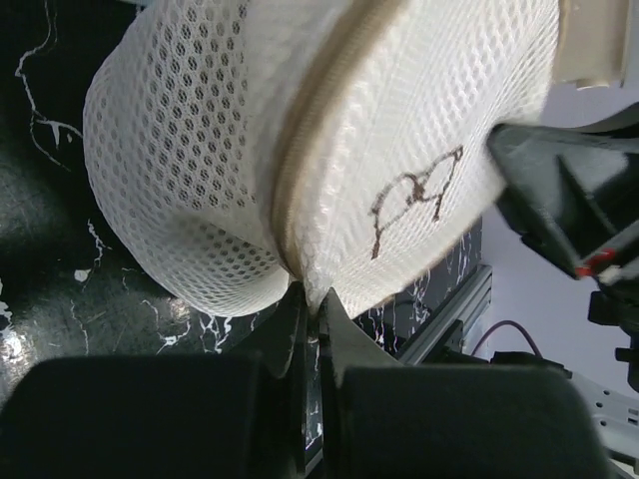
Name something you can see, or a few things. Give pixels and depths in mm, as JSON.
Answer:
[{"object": "rim zipper", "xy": [290, 172], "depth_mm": 109}, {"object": "bag", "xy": [300, 130], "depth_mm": 106}]

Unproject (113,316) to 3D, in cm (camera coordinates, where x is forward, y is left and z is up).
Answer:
(17.4, 9.4, -3.3)

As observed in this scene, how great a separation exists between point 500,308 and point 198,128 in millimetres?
795

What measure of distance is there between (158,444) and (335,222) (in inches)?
3.88

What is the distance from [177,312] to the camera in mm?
201

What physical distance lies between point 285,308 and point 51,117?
4.68 inches

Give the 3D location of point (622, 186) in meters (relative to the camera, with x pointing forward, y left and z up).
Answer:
(0.188, -0.148, 0.028)

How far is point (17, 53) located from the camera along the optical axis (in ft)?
0.45

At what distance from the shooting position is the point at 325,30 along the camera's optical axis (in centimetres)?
10.0

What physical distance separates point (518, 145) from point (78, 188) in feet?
0.62

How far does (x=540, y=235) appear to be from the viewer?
19.8 cm

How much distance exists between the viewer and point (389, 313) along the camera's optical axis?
411 mm

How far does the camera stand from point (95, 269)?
0.544 feet

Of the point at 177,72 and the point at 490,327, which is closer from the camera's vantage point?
the point at 177,72

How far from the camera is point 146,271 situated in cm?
17.8

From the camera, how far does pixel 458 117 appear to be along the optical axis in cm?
14.6

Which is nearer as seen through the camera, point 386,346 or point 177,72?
point 177,72

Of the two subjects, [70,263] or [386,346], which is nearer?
[70,263]
